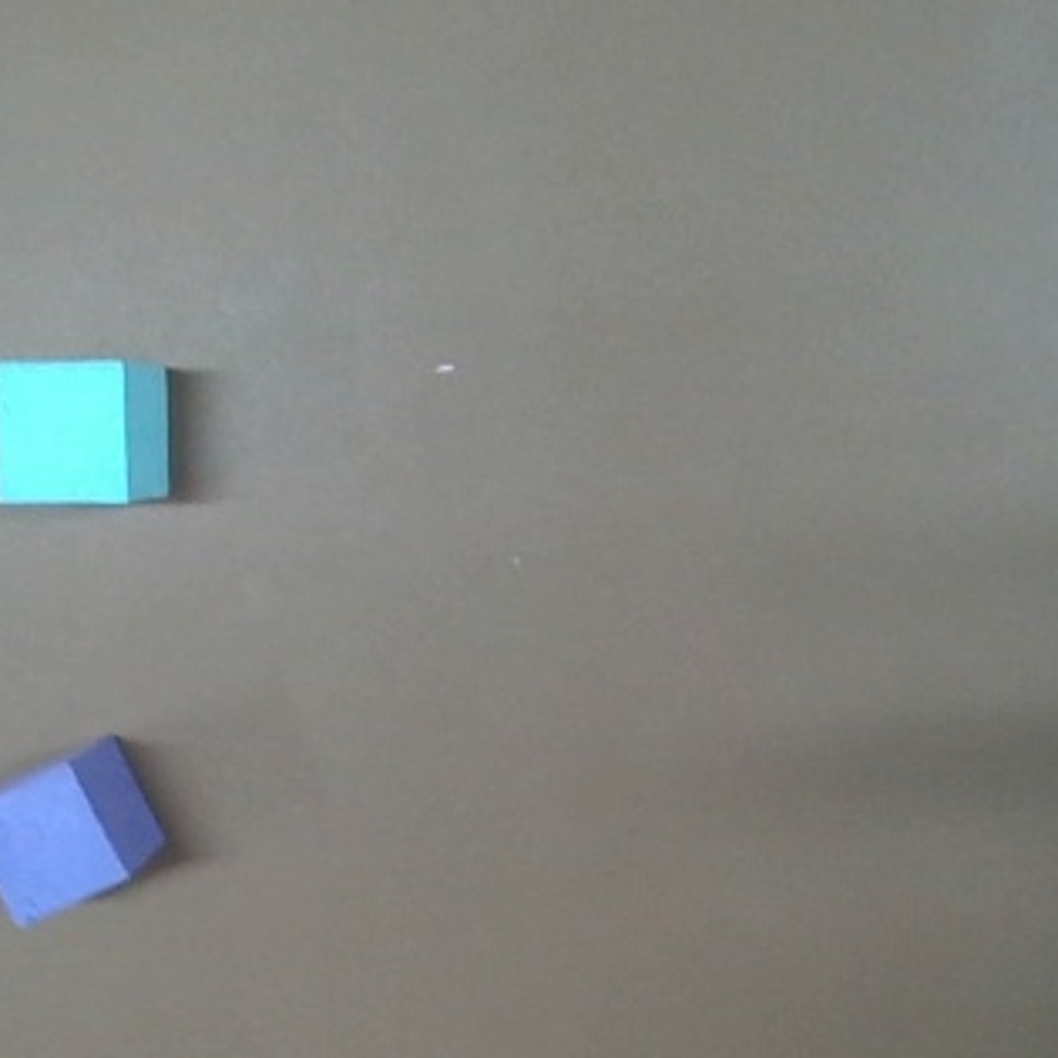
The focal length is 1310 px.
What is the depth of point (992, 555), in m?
0.565
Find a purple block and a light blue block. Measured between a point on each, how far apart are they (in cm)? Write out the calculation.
Purple block: pixel (62, 834), depth ≈ 58.5 cm
Light blue block: pixel (75, 428), depth ≈ 54.3 cm
Gap in the image plane ≈ 17.5 cm
Depth gap = 58.5 - 54.3 = 4.2 cm
Distance = sqrt(gap in the image plane^2 + depth gap^2) = sqrt(17.5^2 + 4.2^2) = 18.0 cm
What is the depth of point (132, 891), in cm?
64.8
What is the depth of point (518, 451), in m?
0.582
